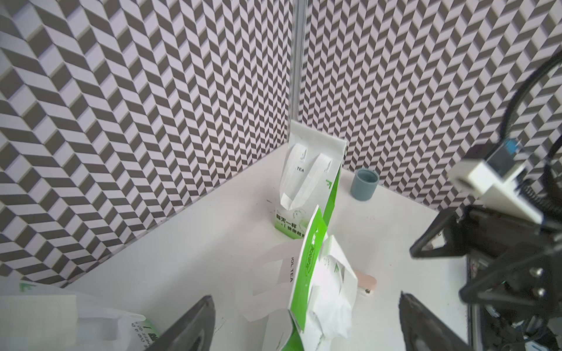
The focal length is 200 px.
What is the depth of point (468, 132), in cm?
55.5
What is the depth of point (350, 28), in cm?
58.2
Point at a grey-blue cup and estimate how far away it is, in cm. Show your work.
Position in the image: (366, 179)
Edge pixels: (357, 199), (370, 169)
Span in pixels = sqrt((370 - 357)^2 + (199 - 169)^2) = 33 px
Real span: about 10.0 cm
Depth = focal length * real span / span in pixels = 200 * 10.0 / 33 = 60.6 cm
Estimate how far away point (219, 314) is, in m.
0.369
